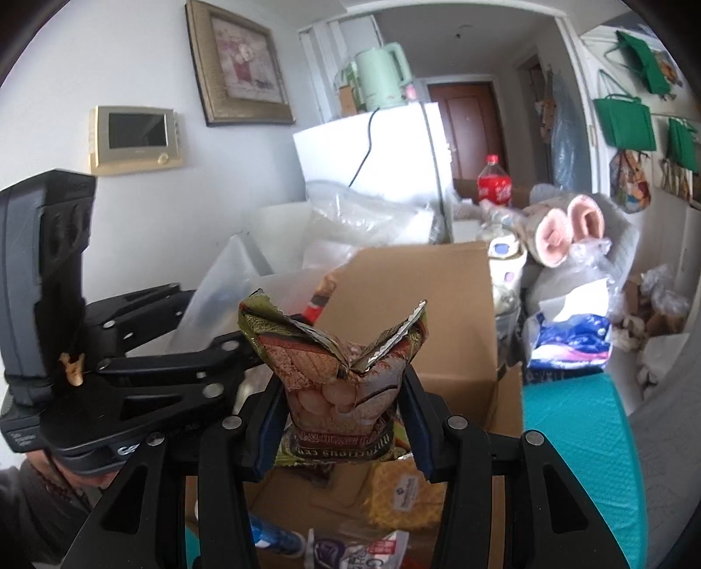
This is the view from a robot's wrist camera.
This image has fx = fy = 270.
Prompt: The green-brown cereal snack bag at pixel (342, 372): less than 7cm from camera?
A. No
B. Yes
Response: A

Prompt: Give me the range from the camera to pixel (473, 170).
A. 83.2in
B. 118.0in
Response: B

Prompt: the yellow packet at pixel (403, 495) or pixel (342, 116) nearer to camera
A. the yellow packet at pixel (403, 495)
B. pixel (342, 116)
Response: A

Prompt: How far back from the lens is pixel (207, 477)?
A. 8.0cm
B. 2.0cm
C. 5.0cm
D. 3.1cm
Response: C

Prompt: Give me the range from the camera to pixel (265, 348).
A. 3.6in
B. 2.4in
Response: A

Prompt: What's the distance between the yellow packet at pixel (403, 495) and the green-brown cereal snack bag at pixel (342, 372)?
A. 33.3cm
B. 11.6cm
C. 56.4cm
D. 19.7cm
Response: D

